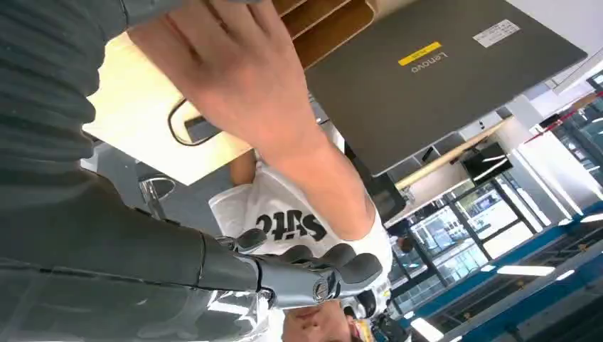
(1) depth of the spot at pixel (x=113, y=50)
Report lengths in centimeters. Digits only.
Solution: 34.1
